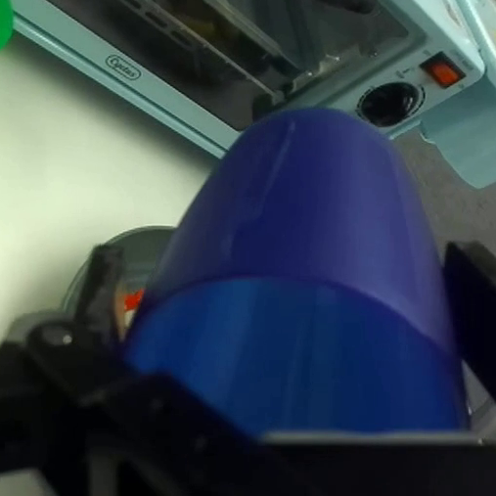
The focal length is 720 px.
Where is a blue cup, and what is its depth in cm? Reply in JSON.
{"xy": [300, 268], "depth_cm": 13.1}
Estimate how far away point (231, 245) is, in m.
0.14
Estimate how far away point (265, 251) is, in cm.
13.7
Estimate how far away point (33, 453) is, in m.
0.12
